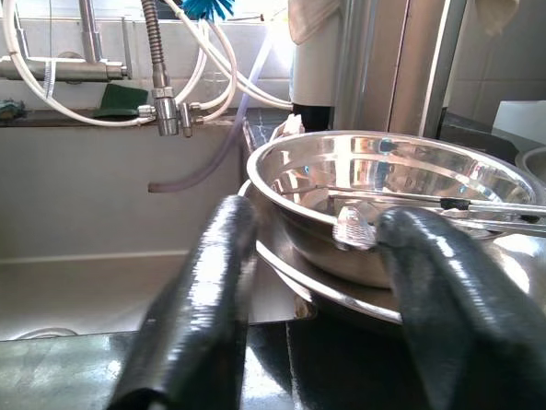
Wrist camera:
Is it the surface at (191,13) or the surface at (97,361) that's farther from the camera? Answer in JSON. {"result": "surface at (191,13)"}
Depth comparison between the surface at (203,276) and the surface at (331,64): which is farther? Answer in JSON. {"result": "surface at (331,64)"}
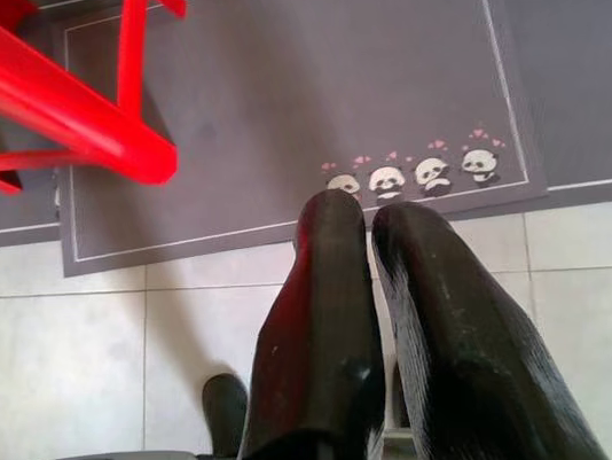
Is it the surface at (37,226) or the surface at (355,195) that's farther from the camera? Answer in JSON. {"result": "surface at (37,226)"}
Depth comparison between the surface at (586,80) and the surface at (36,211): which is farther? Answer in JSON. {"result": "surface at (36,211)"}
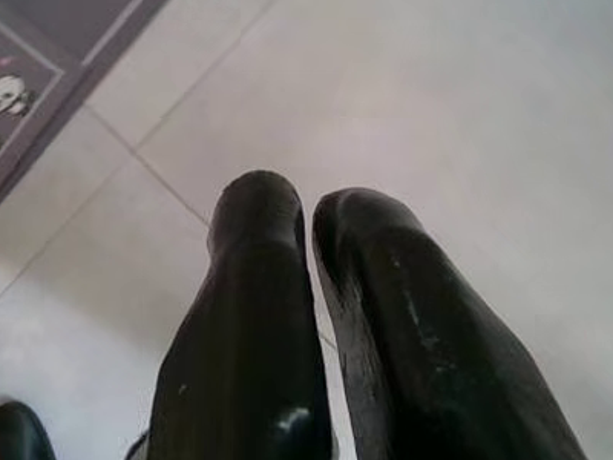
Is it the surface at (435,270) or the surface at (382,117) that's farther from the camera? Answer in JSON. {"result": "surface at (382,117)"}
